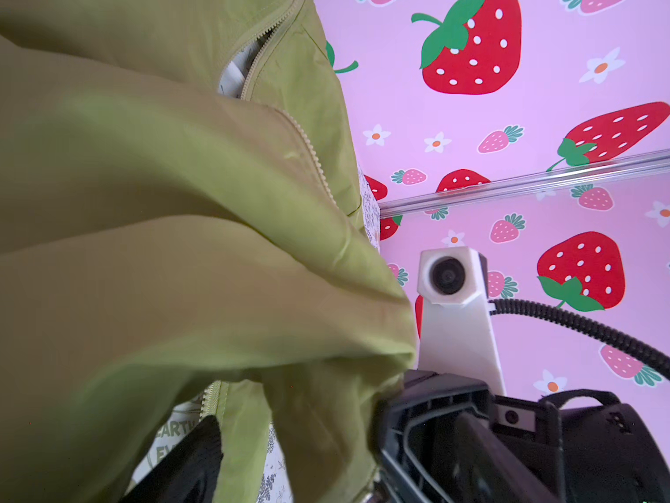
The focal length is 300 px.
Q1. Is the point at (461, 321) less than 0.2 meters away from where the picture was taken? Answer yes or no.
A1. yes

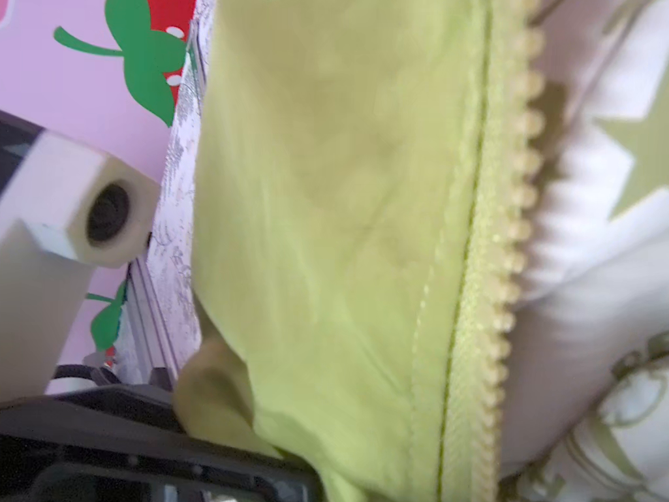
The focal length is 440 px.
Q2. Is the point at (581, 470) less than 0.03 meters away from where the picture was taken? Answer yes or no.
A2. no

